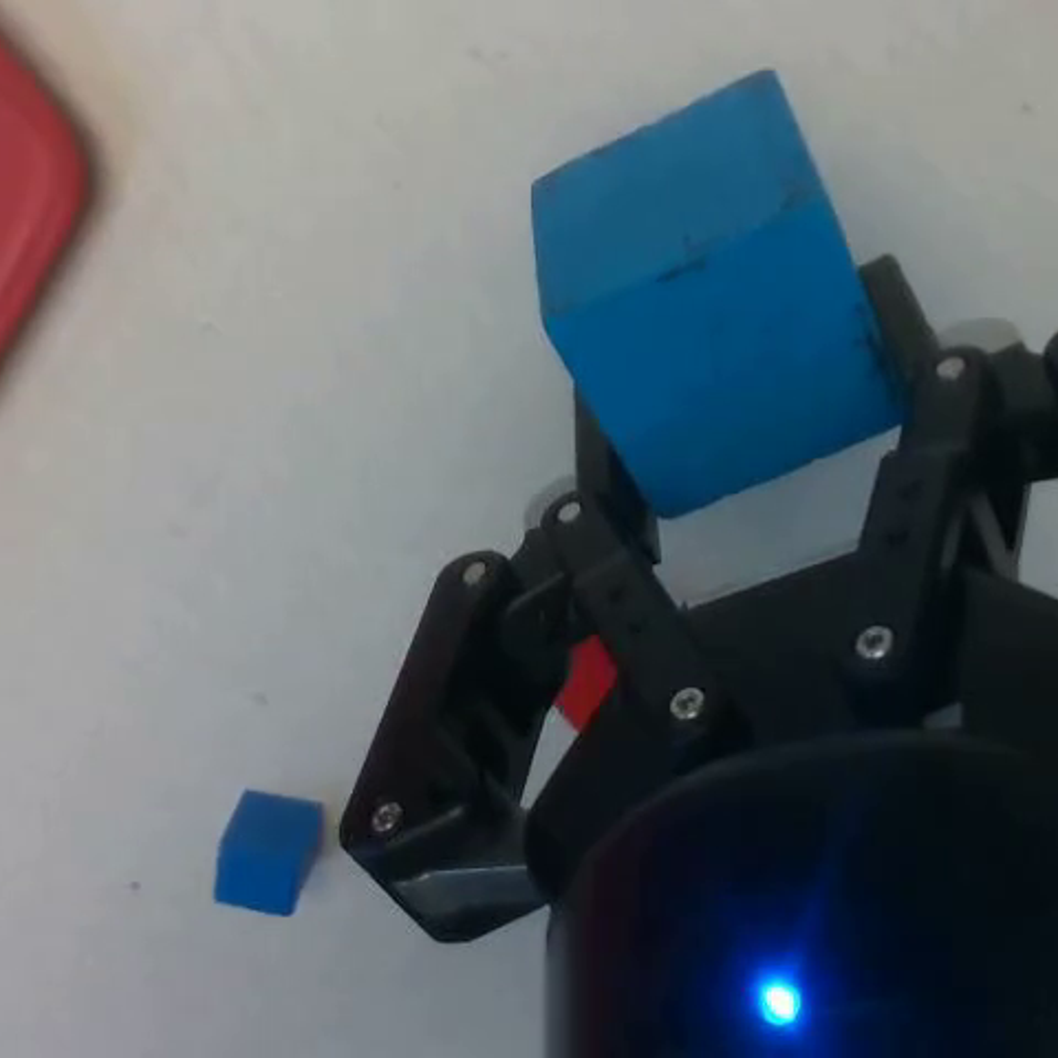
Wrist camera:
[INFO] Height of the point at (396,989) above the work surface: 0.000 m
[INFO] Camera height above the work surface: 0.349 m
